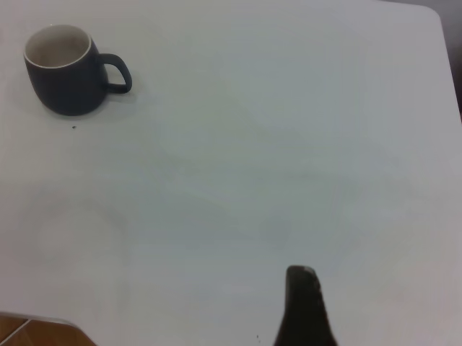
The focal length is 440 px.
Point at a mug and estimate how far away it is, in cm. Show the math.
Pixel: (65, 64)
Edge pixels: (33, 86), (100, 53)
Size in the image = √((100 − 33)² + (86 − 53)²) = 75 px
Physical size ≈ 9.2 cm
Depth = focal length × physical size / size in the image = 440 × 9.2 / 75 = 54.0 cm
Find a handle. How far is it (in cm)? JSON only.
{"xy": [110, 59], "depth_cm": 54.7}
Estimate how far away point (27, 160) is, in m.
0.550
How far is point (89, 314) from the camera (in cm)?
45.3
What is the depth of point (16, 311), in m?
0.453
